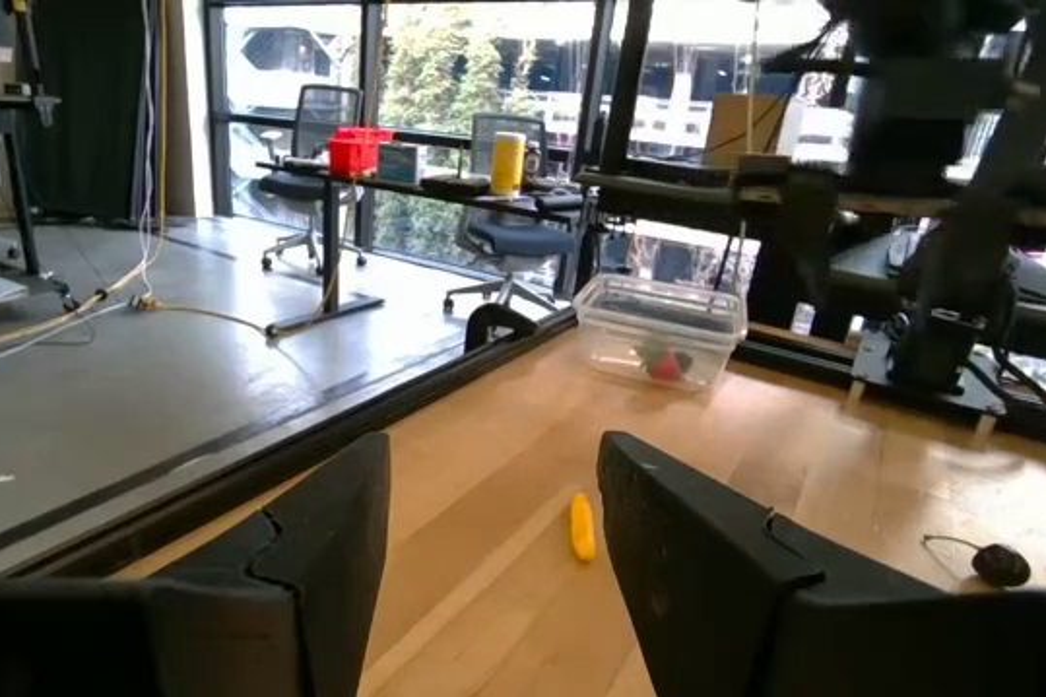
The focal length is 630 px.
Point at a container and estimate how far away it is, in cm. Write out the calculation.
Pixel: (660, 331)
Edges: (579, 319), (734, 346)
Size in pixels = √((734 - 579)² + (346 - 319)²) = 157 px
Actual size ≈ 14.5 cm
Distance from the camera = focal length × actual size / size in pixels = 630 × 14.5 / 157 = 58.2 cm
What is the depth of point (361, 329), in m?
3.153
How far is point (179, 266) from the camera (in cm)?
382.4
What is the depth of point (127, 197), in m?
4.420
